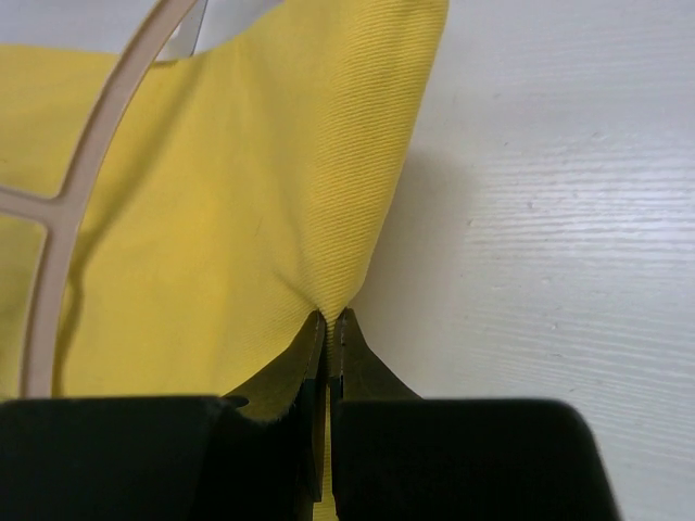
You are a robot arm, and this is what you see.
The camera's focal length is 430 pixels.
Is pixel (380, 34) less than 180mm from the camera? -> yes
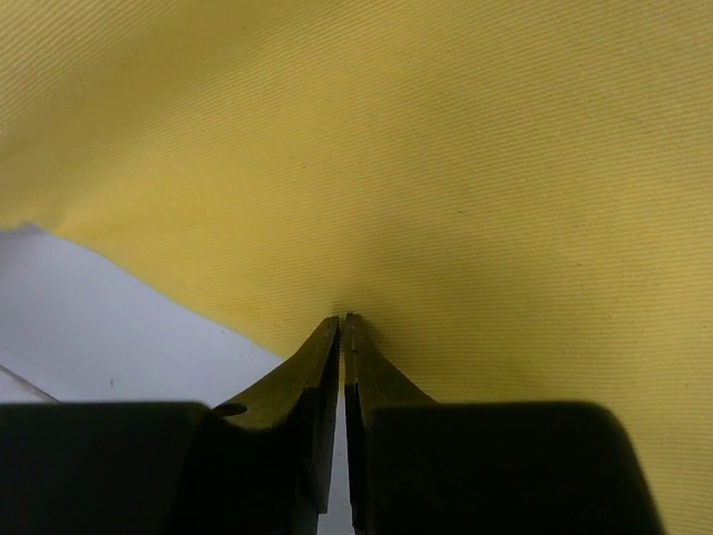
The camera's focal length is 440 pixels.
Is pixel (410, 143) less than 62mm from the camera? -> no
